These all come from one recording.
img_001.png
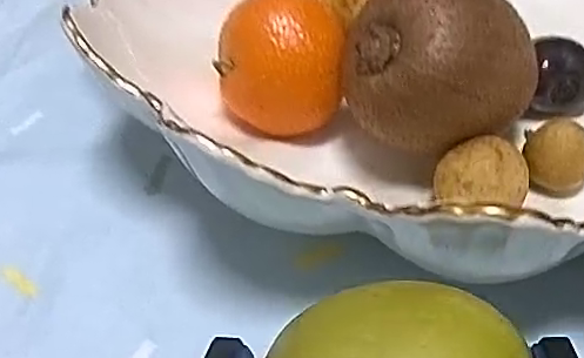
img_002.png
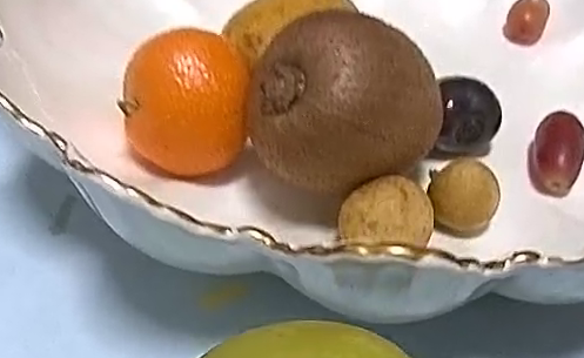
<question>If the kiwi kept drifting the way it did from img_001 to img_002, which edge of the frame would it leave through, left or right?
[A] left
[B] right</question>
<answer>A</answer>
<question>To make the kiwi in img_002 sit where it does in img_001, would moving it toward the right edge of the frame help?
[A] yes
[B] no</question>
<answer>A</answer>
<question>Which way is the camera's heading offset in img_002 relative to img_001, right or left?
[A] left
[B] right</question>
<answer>B</answer>
